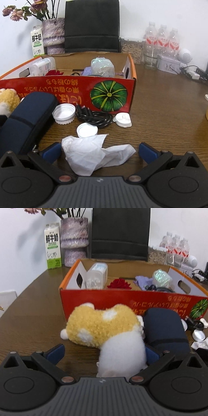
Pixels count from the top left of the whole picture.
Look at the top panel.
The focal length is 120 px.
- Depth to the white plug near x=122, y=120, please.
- ~0.19 metres
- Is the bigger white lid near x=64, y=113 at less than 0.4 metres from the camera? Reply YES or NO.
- YES
